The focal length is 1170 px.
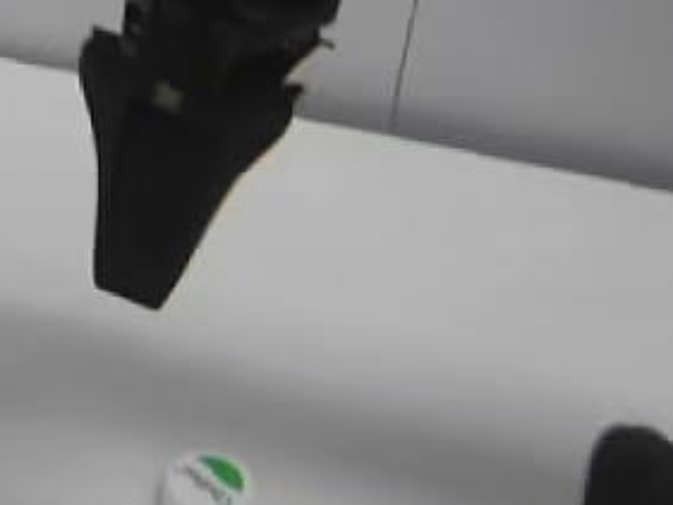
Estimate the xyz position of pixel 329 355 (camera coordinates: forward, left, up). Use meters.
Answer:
(0.502, 0.003, -0.043)

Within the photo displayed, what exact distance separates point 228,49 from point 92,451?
0.19 m

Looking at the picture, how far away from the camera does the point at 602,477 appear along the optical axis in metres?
0.12

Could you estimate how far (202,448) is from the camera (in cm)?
44.2

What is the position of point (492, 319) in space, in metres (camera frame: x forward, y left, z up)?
(0.545, -0.068, -0.029)

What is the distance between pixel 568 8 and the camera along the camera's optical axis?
65.2cm

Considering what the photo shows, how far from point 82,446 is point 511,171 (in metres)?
0.33

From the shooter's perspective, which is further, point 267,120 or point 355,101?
point 355,101

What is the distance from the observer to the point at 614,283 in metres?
0.58

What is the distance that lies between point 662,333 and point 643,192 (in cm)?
13.7

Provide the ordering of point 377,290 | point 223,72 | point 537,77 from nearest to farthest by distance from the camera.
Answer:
point 223,72 → point 377,290 → point 537,77

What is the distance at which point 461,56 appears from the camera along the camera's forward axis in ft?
2.21

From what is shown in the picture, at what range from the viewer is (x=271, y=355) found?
1.623 ft

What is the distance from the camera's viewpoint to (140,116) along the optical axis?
0.33 m

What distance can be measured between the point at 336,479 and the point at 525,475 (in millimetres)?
72

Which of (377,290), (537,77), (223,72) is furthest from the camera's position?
(537,77)

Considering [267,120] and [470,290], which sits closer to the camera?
[267,120]

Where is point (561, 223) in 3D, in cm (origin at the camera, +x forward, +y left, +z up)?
(62.6, -11.3, 1.5)

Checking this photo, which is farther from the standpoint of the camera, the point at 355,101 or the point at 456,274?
the point at 355,101

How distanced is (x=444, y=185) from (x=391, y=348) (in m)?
0.15

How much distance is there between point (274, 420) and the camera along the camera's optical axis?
46.3 centimetres

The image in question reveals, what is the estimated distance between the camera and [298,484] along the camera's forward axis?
1.431ft

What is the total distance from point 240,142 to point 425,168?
13.19 inches
